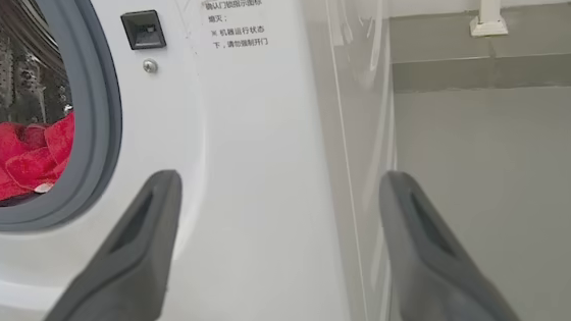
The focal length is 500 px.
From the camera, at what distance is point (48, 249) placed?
412 millimetres

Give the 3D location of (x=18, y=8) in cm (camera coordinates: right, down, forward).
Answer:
(-34.9, -19.7, 61.7)

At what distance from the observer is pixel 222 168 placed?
0.938 ft

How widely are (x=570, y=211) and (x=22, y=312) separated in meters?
0.685

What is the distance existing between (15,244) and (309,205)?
0.280 m

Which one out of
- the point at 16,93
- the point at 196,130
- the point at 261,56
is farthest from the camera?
the point at 16,93

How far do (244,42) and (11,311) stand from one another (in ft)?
1.203

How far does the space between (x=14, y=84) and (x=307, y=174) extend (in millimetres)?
501

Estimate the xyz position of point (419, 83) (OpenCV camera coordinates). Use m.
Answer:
(0.267, -0.153, 0.997)

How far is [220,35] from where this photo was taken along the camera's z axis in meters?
0.234

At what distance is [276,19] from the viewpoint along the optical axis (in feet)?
0.730

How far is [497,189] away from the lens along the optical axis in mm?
774

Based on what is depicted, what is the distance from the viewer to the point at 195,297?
0.366 meters

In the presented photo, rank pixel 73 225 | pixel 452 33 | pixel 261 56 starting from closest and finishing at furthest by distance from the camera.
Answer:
pixel 261 56
pixel 73 225
pixel 452 33

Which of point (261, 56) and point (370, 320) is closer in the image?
point (261, 56)

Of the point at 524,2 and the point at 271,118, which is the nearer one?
the point at 271,118

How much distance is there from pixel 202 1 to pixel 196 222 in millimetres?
148

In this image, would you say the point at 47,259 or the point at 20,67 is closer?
the point at 47,259

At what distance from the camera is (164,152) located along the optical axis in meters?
0.314

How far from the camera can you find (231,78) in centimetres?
24.7

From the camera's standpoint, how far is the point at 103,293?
6.9 cm

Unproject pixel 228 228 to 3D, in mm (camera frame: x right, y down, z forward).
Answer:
(-35, 43, 314)

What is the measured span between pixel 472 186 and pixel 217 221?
0.576 m
